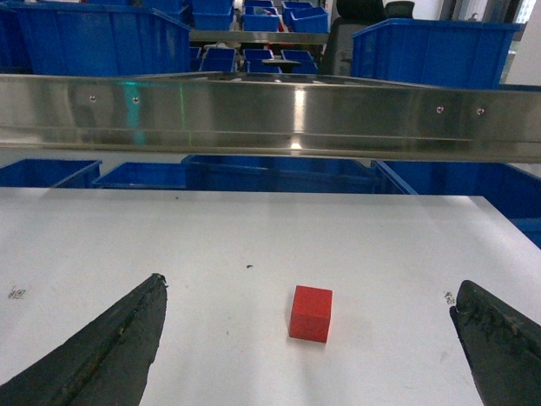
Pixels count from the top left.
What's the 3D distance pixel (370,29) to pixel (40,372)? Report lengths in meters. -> 1.140 m
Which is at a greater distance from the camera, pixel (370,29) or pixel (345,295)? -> I think pixel (370,29).
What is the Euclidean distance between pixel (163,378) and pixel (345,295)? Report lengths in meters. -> Somewhere around 0.196 m.
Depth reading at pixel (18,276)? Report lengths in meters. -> Roughly 0.390 m from the viewpoint.
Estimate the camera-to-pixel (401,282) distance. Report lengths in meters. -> About 0.394 m from the camera.
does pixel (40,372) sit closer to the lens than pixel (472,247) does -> yep
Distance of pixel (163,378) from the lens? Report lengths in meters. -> Looks like 0.285 m.
